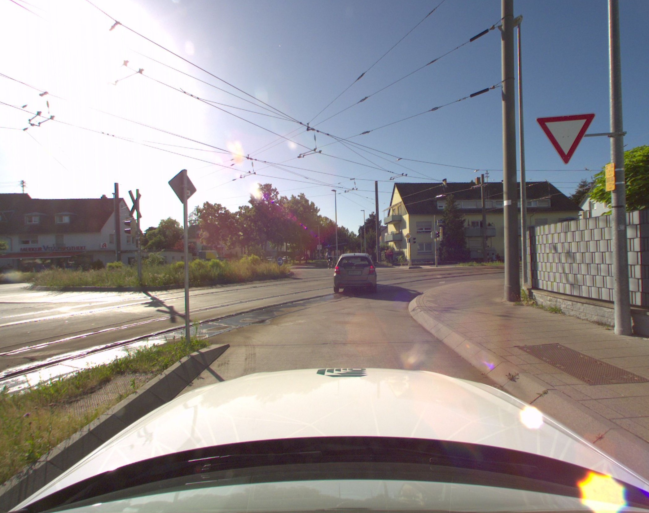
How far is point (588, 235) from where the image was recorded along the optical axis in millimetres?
5118

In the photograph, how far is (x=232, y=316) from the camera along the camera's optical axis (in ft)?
25.5

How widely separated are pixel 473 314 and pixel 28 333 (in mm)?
9397

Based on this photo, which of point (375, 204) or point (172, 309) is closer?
point (172, 309)

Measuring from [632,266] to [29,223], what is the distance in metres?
58.2

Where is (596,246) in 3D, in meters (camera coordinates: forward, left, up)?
(4.96, -4.70, 0.16)

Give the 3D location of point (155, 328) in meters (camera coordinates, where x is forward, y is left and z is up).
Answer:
(6.62, 3.60, -1.51)

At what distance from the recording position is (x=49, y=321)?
793cm

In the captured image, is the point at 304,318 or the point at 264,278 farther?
the point at 264,278

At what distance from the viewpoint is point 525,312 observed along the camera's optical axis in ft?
19.7

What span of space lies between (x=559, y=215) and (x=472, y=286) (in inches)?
1594

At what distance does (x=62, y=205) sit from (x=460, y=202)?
2200 inches

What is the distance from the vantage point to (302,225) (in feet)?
179

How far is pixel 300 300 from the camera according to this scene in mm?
10048

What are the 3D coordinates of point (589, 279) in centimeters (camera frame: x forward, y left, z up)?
(514, -473, -40)

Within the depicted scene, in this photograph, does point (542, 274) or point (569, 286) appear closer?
point (569, 286)

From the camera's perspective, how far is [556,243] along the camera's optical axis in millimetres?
5943

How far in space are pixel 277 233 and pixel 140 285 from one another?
3621cm

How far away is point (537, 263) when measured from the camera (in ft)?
22.3

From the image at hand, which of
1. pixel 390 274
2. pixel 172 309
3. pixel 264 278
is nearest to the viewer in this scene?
pixel 172 309

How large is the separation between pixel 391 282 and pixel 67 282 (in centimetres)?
1520

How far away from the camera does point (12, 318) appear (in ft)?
27.8

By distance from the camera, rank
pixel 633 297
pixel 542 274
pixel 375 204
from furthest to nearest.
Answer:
pixel 375 204
pixel 542 274
pixel 633 297
